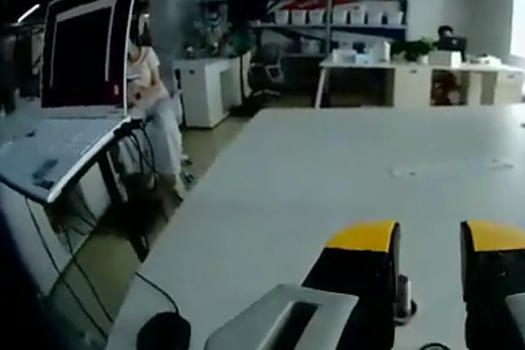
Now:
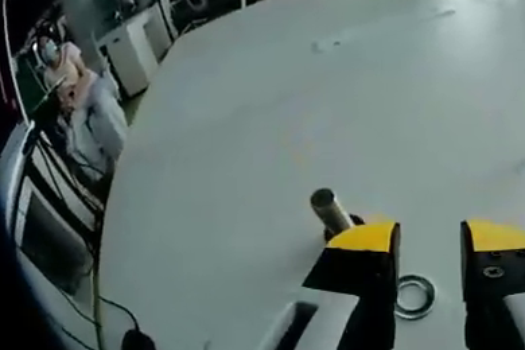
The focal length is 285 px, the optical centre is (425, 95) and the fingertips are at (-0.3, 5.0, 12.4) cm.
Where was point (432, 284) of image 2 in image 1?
[450, 349]
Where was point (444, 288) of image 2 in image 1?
out of view
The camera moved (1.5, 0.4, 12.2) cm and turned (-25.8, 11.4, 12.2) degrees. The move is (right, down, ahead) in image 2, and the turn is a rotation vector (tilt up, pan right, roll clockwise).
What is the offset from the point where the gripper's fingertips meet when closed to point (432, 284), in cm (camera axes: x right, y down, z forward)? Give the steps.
In image 1: (450, 349)
Lens distortion: too large to triangulate
Depth ≈ 17.1 cm
Right of the camera ≈ 0.5 cm
Down from the camera ≈ 13.5 cm
Offset = (right, down, depth) - fingertips = (0.5, 13.5, 17.1) - (-0.3, 5.0, 12.4) = (0.8, 8.5, 4.7) cm
Between the fingers? no
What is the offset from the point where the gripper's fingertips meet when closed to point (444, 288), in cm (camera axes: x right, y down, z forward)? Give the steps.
In image 1: out of view, so can't triangulate
Depth ≈ 16.9 cm
Right of the camera ≈ 1.4 cm
Down from the camera ≈ 13.8 cm
Offset = (right, down, depth) - fingertips = (1.4, 13.8, 16.9) - (-0.3, 5.0, 12.4) = (1.7, 8.8, 4.5) cm
Between the fingers? no
